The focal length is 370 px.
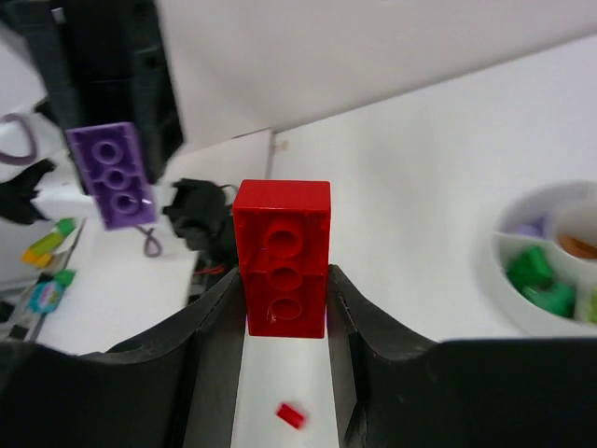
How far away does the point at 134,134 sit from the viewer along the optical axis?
0.215 metres

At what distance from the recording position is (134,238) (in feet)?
2.508

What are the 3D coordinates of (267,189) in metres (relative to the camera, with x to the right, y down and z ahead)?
(-0.011, -0.013, 0.127)

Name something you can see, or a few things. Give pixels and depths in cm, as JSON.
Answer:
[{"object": "red brick", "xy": [281, 250], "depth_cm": 12.8}]

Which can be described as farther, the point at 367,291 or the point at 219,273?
the point at 219,273

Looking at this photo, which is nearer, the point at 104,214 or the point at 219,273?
the point at 104,214

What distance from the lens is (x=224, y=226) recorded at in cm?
54.8

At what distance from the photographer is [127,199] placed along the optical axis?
228 mm

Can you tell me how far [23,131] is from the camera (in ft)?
1.338

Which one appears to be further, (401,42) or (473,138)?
(401,42)

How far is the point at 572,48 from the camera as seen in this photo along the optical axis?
1.878ft

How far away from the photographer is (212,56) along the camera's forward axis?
0.651m

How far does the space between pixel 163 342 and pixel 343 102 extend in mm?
700

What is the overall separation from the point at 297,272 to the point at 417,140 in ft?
1.719

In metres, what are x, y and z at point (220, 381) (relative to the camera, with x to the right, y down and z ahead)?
(-0.020, 0.039, 0.093)

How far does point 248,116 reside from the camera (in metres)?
0.755

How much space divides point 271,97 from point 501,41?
406mm

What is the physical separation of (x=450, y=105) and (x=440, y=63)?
8.8 cm
